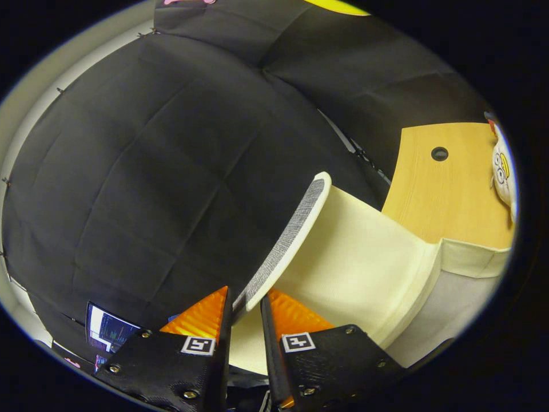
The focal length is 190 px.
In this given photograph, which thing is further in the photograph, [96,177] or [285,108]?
[285,108]

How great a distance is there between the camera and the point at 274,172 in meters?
0.74

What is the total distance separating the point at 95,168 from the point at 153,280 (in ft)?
1.82

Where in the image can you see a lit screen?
(107, 331)

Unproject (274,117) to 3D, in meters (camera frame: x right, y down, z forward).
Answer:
(0.013, -0.429, 0.711)

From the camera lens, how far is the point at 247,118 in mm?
678

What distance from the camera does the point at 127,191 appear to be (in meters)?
0.51

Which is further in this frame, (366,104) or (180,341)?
(366,104)

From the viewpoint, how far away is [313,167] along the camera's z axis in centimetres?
79.1

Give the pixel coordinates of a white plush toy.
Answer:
[501, 169]

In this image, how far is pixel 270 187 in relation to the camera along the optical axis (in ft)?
2.42

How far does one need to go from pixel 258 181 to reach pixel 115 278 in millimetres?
741

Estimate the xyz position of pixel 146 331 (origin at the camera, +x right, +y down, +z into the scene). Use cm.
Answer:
(-5.8, 7.0, 5.4)

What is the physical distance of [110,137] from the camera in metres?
0.46

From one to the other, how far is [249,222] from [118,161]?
57.4 cm

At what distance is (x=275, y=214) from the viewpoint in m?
0.75

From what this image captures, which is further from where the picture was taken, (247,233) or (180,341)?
(247,233)

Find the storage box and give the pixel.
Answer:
(364, 269)

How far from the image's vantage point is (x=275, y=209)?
0.75 metres
